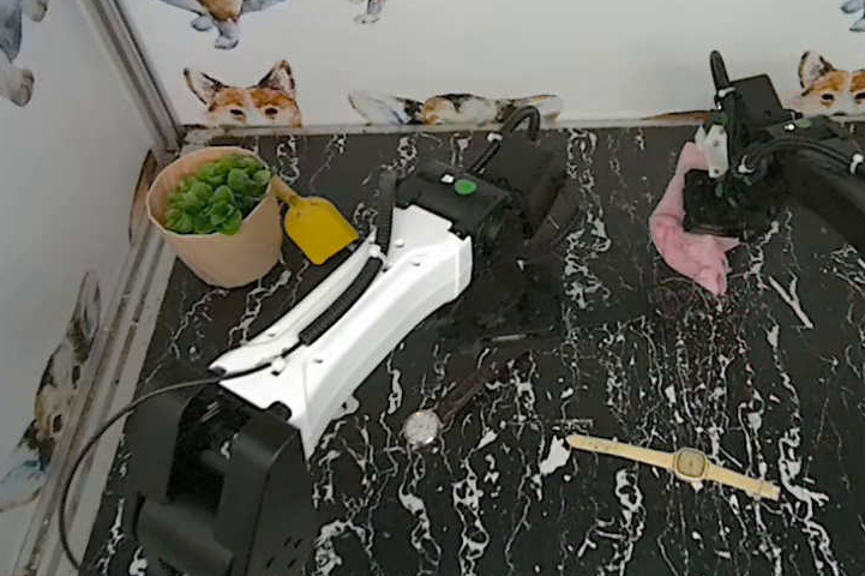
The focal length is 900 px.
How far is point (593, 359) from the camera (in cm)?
101.0
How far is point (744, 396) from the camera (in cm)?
98.0
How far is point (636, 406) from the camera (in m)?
0.968
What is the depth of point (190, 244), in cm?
99.1
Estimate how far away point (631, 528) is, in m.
0.887
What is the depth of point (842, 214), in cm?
74.4
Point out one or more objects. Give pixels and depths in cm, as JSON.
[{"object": "yellow toy shovel", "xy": [320, 233], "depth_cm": 111.8}, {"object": "terracotta pot green plant", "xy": [220, 210], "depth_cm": 96.6}]
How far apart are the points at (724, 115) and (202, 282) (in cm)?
64.2
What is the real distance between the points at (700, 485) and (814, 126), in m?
0.378
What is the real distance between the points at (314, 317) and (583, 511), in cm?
48.2
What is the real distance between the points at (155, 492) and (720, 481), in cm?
58.4
